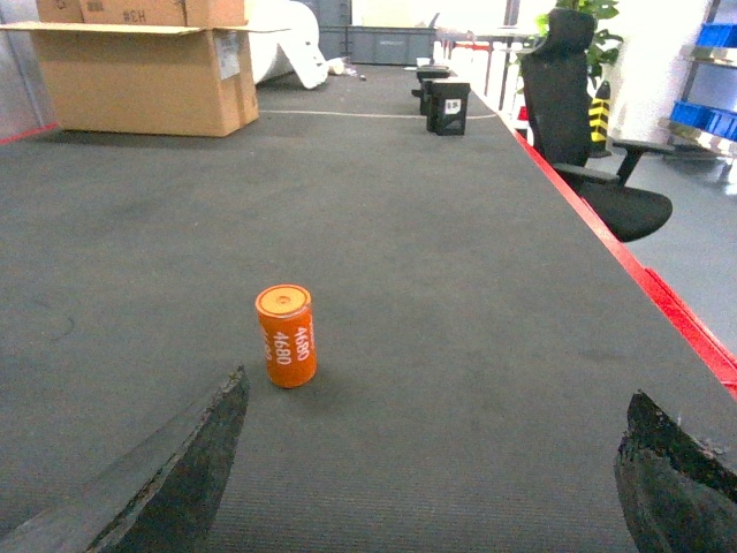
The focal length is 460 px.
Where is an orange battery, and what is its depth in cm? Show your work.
Location: (286, 335)
Edges: (280, 285), (299, 386)
Apparent size = √((299 - 280)² + (386 - 285)²) = 103 px
Real size ≈ 9.0 cm
Distance = focal length · real size / apparent size = 460 · 9.0 / 103 = 40.2 cm
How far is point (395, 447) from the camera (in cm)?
36.0
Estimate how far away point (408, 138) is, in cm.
122.1
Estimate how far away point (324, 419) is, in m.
0.381
